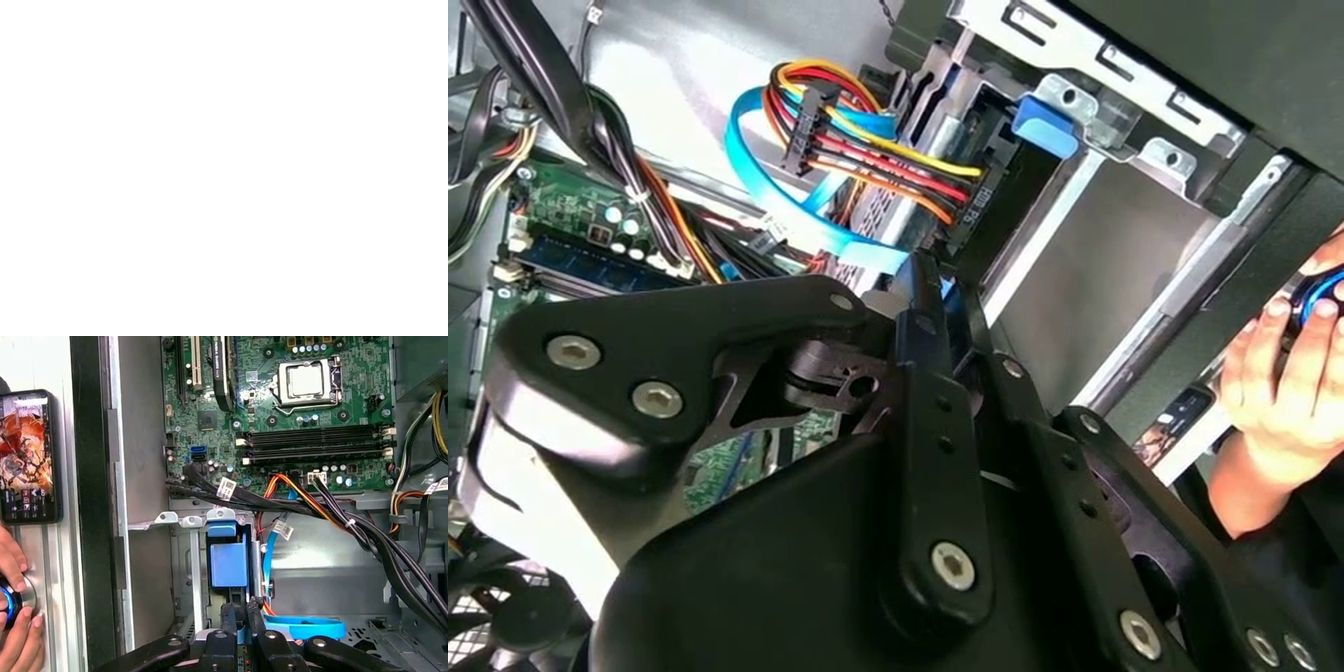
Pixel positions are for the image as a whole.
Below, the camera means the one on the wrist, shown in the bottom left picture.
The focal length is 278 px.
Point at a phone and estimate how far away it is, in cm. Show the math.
Location: (26, 455)
Edges: (31, 391), (31, 523)
Size in the image = 523 - 391 = 132 px
Physical size: about 16.5 cm
Depth = focal length * physical size / size in the image = 278 * 16.5 / 132 = 34.8 cm
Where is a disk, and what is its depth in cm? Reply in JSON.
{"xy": [228, 563], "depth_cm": 16.8}
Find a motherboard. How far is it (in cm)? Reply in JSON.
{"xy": [295, 413], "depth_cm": 30.0}
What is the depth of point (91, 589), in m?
0.161
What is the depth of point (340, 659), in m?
0.095
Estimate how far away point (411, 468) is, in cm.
29.3
